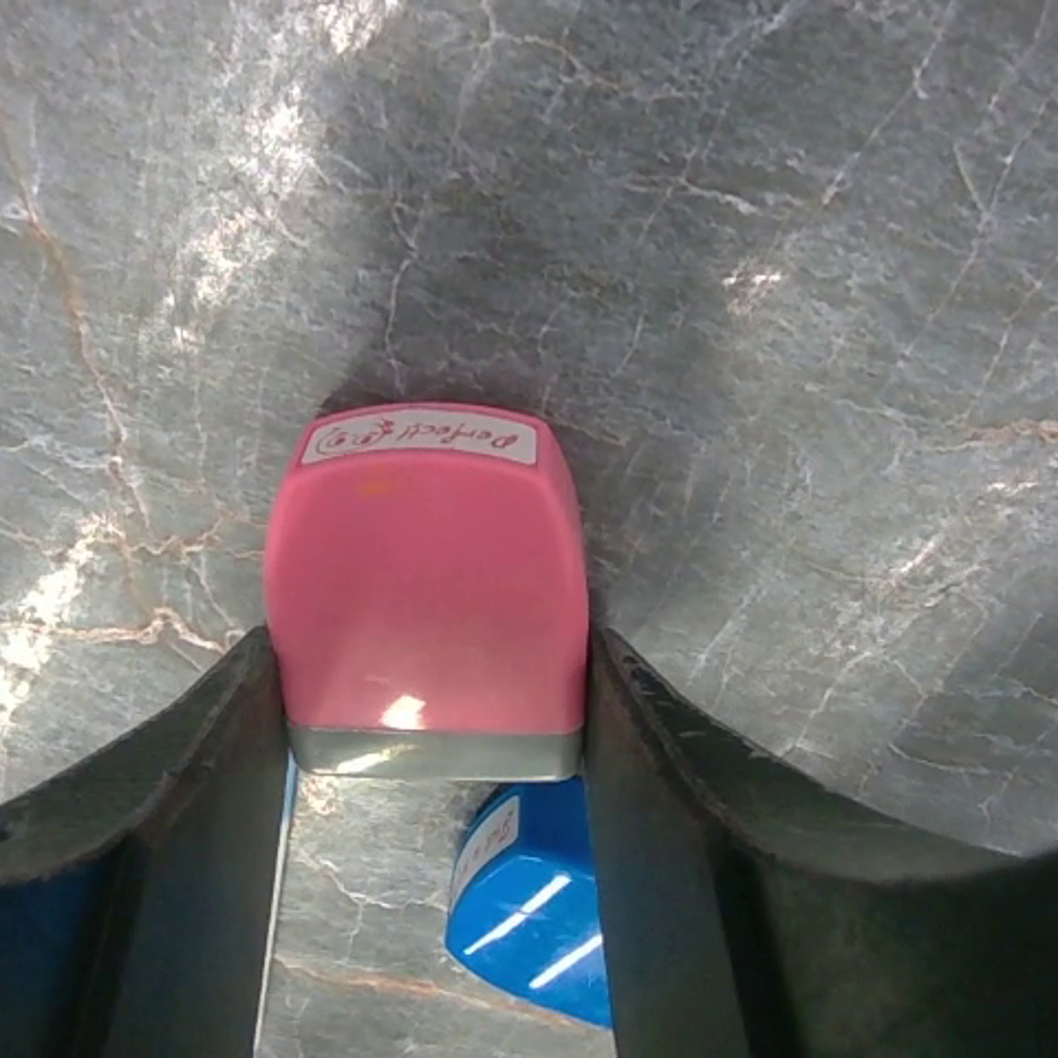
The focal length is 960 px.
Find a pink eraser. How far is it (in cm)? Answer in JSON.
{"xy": [426, 549], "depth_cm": 12.0}
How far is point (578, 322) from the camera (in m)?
0.122
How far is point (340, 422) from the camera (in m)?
0.126
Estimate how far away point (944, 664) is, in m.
0.148
